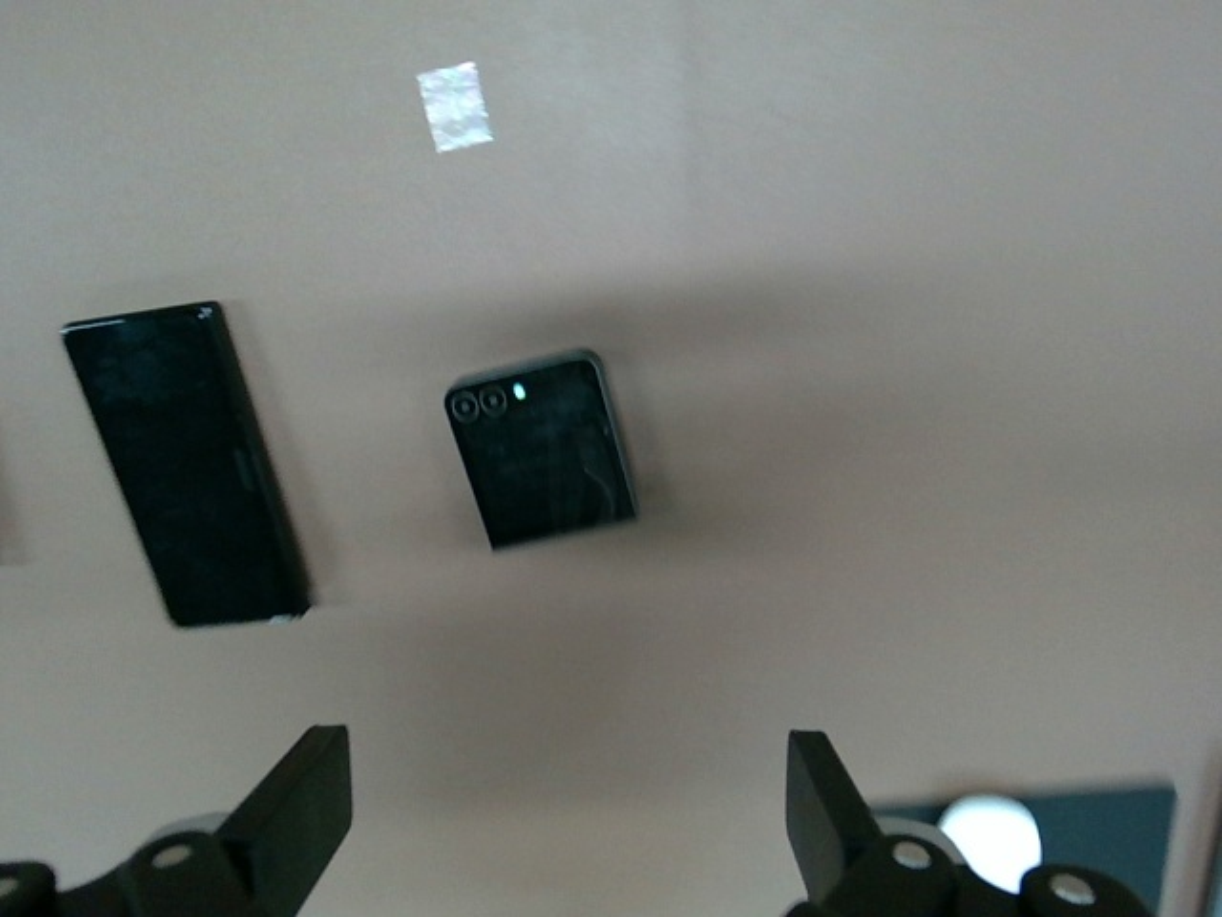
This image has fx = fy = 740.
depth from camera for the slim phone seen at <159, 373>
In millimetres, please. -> Looks like 330 millimetres.
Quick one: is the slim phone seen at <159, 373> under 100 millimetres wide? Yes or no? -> yes
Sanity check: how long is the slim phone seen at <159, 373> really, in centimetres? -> close to 15.4 centimetres
